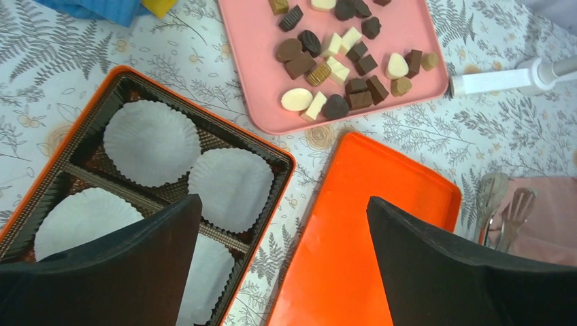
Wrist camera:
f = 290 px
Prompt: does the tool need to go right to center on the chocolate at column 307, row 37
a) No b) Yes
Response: b

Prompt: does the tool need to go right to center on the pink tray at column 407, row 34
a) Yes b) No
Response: a

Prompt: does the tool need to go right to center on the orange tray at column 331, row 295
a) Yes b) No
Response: a

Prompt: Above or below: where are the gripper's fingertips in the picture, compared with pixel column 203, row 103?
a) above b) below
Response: b

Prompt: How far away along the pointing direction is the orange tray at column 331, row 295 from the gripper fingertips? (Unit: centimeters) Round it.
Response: 3 centimeters

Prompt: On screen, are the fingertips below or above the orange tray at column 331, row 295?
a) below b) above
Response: b

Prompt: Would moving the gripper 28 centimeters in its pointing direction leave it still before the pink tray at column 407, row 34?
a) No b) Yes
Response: b

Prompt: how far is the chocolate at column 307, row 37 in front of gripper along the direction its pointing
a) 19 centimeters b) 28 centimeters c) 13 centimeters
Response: b

